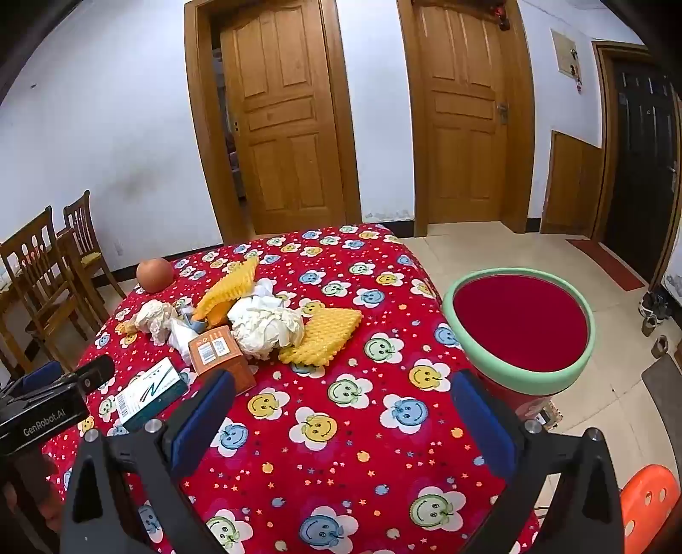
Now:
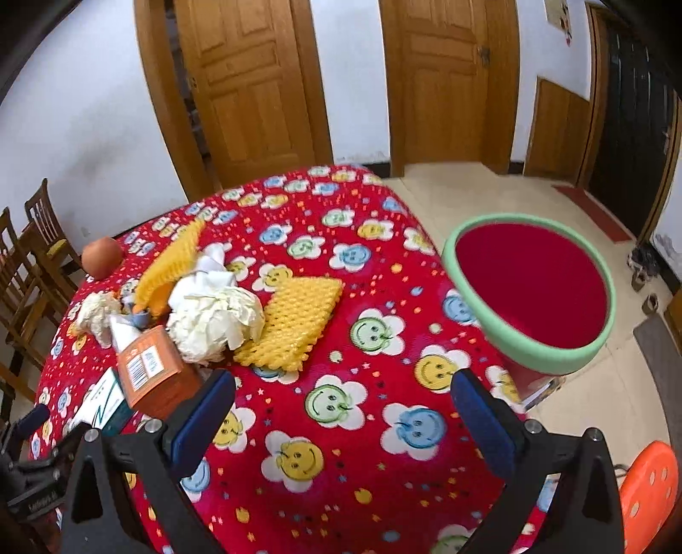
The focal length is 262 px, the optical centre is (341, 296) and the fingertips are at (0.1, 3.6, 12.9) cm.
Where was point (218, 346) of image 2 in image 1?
[270, 344]
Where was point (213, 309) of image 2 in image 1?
[270, 318]
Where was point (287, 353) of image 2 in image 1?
[319, 352]
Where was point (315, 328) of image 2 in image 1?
[340, 340]
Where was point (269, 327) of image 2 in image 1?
[306, 339]
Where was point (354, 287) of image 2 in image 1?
[369, 318]
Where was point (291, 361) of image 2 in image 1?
[322, 357]
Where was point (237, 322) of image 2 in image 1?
[287, 329]
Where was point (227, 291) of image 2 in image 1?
[279, 309]
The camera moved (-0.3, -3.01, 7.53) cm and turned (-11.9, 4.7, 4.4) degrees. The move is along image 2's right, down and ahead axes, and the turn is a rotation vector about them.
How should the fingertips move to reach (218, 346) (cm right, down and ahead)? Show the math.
Match in image 1: (270, 344)
Lens distortion: small
With the camera's turn undone = (270, 344) rotated by (11.9, -4.7, -4.4) degrees = (250, 296)
Parallax in y = 296 - 346 = -50 px
Pixels from centre = 296 - 296 = 0 px
Depth = (focal length * move down - pixels from centre * move ahead) / parallax = (262 * (-3.01) - 0 * 7.53) / (-50) = (-788.62 - 0) / (-50) = -788.62 / (-50) = 15.8 cm
Right of the camera ~ -8.2 cm
Down from the camera ~ 3.3 cm
From the fingertips = (right, down, depth) - fingertips = (-8.2, 3.3, 15.8) - (0.1, 3.6, 12.9) = (-8.3, -0.3, 2.9) cm
Between the fingers? no
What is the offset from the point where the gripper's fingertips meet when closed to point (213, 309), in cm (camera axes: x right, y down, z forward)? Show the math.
Match in image 1: (270, 318)
Lens distortion: small
With the camera's turn undone = (270, 318) rotated by (11.9, -4.7, -4.4) degrees = (246, 270)
Parallax in y = 270 - 309 = -39 px
Pixels from centre = 270 - 296 = -26 px
Depth = (focal length * move down - pixels from centre * move ahead) / parallax = (262 * (-3.01) - (-26) * 7.53) / (-39) = (-788.62 - (-195.78)) / (-39) = -592.84 / (-39) = 15.2 cm
Right of the camera ~ -8.1 cm
Down from the camera ~ 0.8 cm
From the fingertips = (right, down, depth) - fingertips = (-8.1, 0.8, 15.2) - (0.1, 3.6, 12.9) = (-8.2, -2.8, 2.3) cm
Between the fingers? no
